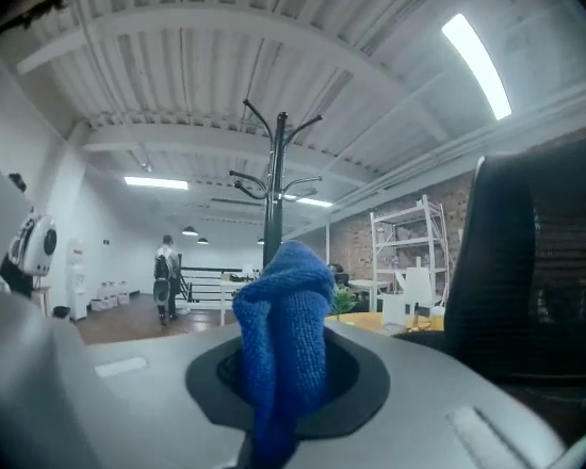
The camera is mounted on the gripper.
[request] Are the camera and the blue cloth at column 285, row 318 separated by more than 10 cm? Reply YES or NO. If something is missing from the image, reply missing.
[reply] NO
